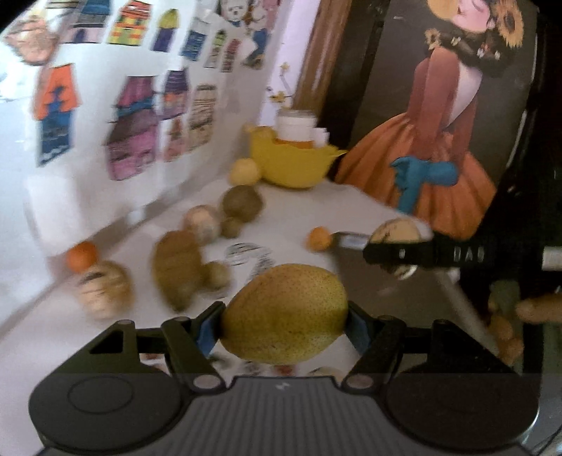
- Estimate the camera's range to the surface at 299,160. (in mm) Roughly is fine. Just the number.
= 483
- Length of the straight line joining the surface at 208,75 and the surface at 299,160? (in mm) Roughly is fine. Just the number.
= 237
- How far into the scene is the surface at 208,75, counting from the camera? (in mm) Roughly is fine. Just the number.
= 313
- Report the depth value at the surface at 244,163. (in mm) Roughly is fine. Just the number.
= 477
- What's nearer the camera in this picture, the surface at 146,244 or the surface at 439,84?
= surface at 146,244
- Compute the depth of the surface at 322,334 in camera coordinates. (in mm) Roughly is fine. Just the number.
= 115
